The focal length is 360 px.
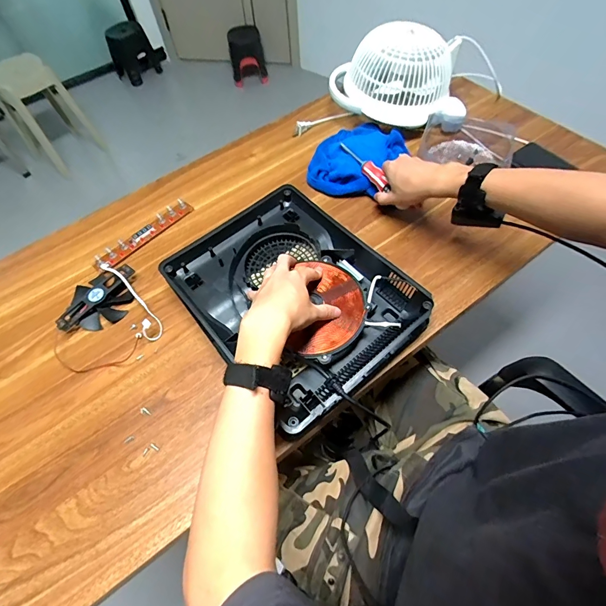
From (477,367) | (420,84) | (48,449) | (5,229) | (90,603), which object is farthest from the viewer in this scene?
(5,229)

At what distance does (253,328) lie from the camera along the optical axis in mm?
388

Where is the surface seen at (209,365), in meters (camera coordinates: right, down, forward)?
(-0.138, 0.092, 0.537)

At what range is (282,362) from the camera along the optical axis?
0.506 m

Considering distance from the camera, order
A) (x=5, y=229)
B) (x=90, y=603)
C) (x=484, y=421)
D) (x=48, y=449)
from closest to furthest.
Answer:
(x=90, y=603)
(x=48, y=449)
(x=484, y=421)
(x=5, y=229)

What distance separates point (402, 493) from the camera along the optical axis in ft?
1.833

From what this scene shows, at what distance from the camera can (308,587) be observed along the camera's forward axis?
1.753 ft

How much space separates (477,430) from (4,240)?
249.8 cm

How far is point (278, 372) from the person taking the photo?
1.207ft

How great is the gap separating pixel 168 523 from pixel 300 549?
0.710ft

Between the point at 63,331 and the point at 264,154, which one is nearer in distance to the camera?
the point at 63,331

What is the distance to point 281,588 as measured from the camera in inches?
10.52

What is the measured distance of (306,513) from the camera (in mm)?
562

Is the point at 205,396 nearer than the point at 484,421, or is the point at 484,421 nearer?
the point at 205,396

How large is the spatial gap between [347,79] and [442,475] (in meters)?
0.807

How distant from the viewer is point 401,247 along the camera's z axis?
0.631m

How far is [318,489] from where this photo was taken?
59.6 centimetres

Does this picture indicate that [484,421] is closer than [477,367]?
Yes

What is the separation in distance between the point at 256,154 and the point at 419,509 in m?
0.732

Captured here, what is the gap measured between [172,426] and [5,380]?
283 mm

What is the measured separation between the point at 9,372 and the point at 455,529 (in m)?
0.649

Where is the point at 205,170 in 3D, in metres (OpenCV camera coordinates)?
(-0.208, -0.282, 0.769)

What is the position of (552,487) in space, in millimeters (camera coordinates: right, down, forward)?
(207, 153, 306)
